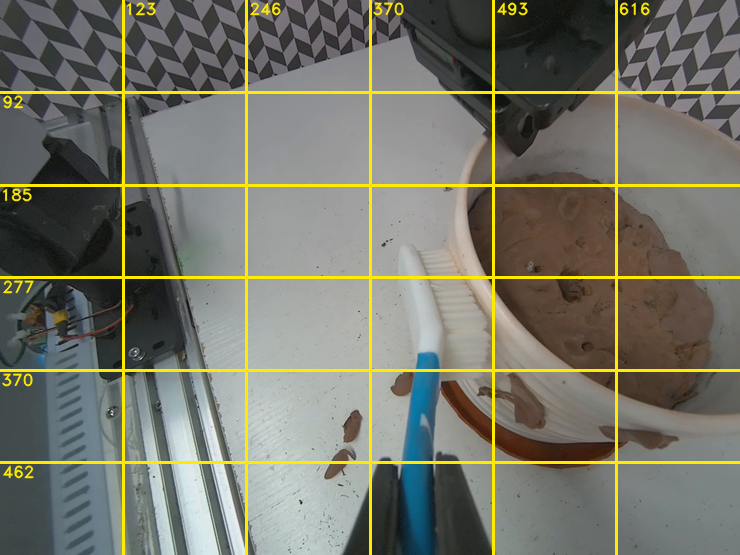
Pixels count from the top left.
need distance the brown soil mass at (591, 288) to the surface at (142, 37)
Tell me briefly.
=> Around 0.588 m, point to point.
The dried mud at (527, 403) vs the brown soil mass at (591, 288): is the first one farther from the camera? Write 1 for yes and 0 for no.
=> 0
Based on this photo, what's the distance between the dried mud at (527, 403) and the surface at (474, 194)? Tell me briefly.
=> 0.131 m
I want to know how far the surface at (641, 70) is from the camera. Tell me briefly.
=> Its depth is about 0.448 m.
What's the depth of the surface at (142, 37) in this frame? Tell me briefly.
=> It's roughly 0.438 m from the lens.
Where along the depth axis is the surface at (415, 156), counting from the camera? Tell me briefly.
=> Somewhere near 0.411 m.
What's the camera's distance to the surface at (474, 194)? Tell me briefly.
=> I'd estimate 0.215 m.
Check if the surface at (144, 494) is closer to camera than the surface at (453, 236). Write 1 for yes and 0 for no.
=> 0
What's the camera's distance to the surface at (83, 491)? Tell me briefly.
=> The surface at (83, 491) sits about 0.261 m away.
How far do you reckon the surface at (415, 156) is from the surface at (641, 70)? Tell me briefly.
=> Estimated: 0.378 m.
